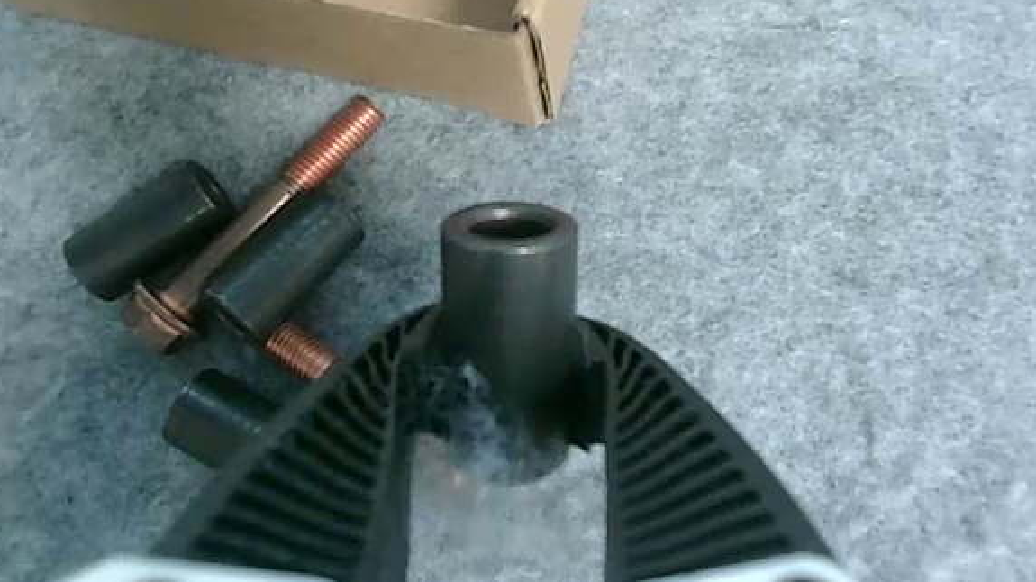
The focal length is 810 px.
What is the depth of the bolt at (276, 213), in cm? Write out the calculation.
Physical span ≈ 7.2 cm
Edge pixels: (137, 334), (381, 123)
Apparent span = √((381 - 137)² + (334 - 123)²) = 323 px
Distance from the camera = focal length · physical span / apparent span = 810 · 7.2 / 323 = 18.1 cm
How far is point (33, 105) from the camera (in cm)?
21.0
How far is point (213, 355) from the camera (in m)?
0.190
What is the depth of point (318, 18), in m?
0.169
